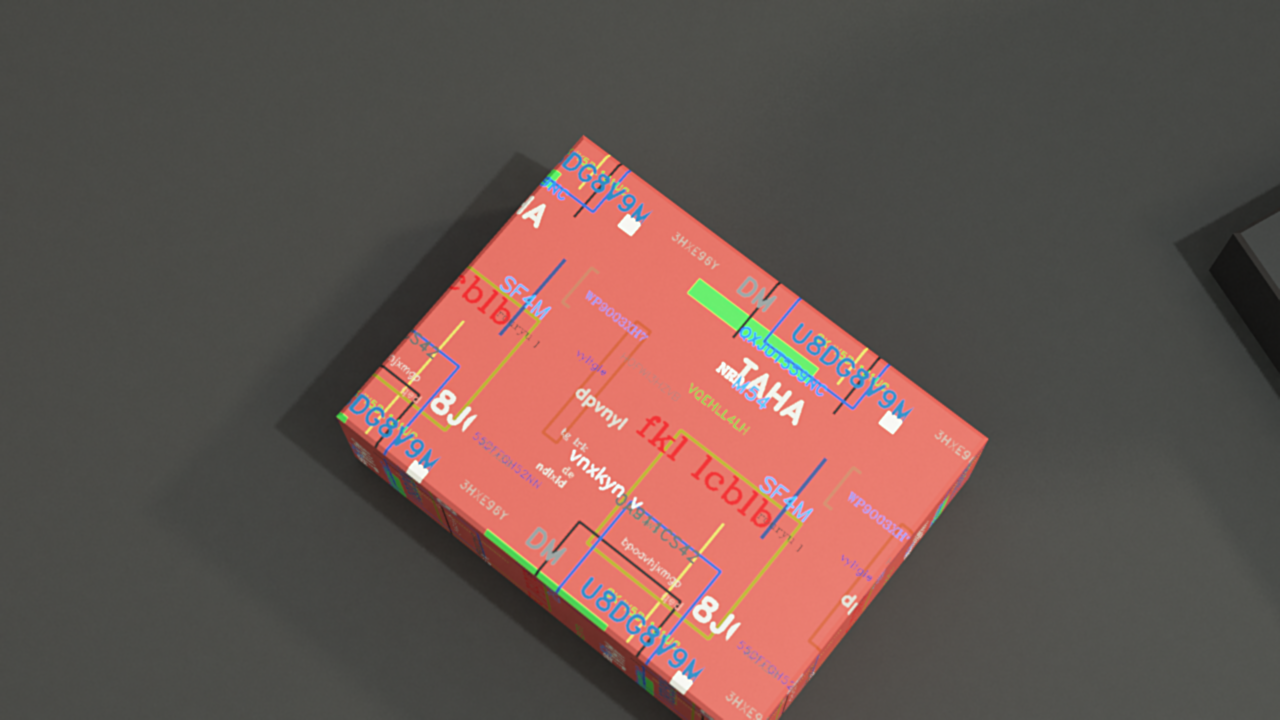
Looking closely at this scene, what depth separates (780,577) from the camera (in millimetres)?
389

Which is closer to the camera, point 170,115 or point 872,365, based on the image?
point 872,365

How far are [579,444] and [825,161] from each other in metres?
0.08

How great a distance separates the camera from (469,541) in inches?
16.21

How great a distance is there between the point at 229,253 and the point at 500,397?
0.228ft

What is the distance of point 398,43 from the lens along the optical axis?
1.474ft

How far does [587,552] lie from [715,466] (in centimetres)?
2.6

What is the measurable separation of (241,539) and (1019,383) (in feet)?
0.47

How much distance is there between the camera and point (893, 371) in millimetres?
400

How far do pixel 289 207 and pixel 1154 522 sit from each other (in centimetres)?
16.8

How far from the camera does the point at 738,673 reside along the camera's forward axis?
0.39 meters

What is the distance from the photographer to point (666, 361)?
0.40 meters

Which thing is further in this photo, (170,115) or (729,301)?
(170,115)

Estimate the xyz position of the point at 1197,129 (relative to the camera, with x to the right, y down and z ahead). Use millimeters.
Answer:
(104, -43, 443)

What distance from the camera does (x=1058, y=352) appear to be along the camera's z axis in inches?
16.92

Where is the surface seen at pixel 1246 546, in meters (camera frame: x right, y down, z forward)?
(0.107, 0.033, 0.419)

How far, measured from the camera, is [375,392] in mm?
399

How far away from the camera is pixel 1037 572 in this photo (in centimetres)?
41.8

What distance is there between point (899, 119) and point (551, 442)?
9.9 centimetres

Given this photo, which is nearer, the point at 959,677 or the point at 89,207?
the point at 959,677

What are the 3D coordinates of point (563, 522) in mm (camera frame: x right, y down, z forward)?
(-13, 27, 392)
